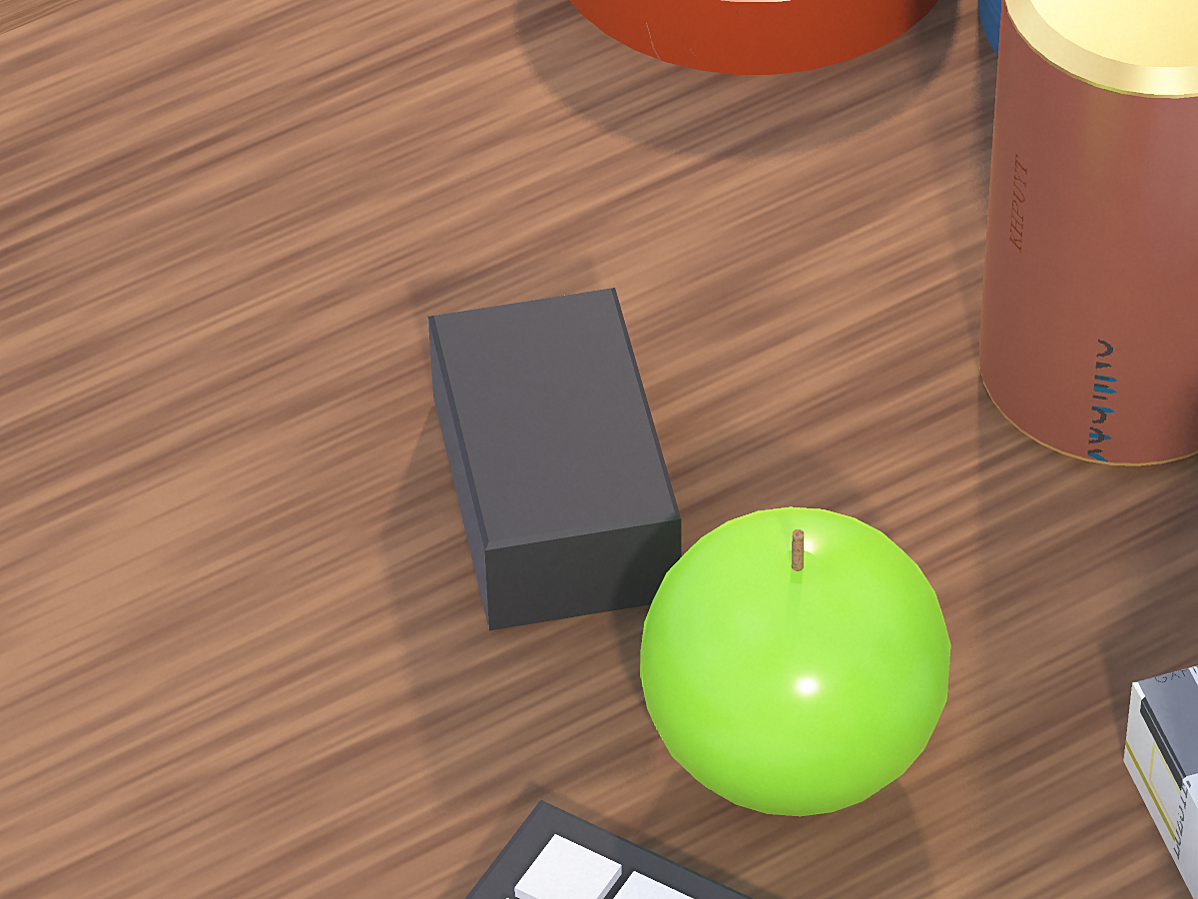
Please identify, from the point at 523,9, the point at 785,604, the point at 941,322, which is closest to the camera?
the point at 785,604

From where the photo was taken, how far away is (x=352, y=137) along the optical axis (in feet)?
3.509

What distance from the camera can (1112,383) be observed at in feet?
3.168

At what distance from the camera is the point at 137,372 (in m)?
1.016

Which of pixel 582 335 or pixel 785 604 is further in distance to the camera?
pixel 582 335

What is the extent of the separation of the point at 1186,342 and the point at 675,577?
13.5 centimetres

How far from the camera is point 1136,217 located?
92.8cm

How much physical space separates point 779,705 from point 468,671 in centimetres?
9.6

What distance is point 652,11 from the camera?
3.531 ft

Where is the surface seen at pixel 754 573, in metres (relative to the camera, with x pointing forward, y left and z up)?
(0.892, -0.032, -0.026)

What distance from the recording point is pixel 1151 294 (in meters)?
0.944

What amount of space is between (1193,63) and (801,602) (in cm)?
13.9

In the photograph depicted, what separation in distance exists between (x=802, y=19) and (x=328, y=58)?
120mm

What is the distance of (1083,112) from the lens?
0.912 m

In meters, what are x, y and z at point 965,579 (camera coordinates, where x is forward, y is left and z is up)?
(0.968, -0.082, -0.029)

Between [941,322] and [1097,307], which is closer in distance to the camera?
[1097,307]

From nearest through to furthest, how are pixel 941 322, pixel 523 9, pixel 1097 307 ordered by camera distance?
pixel 1097 307
pixel 941 322
pixel 523 9

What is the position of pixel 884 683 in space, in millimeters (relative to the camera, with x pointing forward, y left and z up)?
(886, -58, -48)

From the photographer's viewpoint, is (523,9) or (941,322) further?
(523,9)

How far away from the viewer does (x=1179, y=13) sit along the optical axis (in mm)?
912

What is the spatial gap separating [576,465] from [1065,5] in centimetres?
14.7

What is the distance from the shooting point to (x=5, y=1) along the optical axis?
2.100 meters

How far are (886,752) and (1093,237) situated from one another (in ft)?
0.412
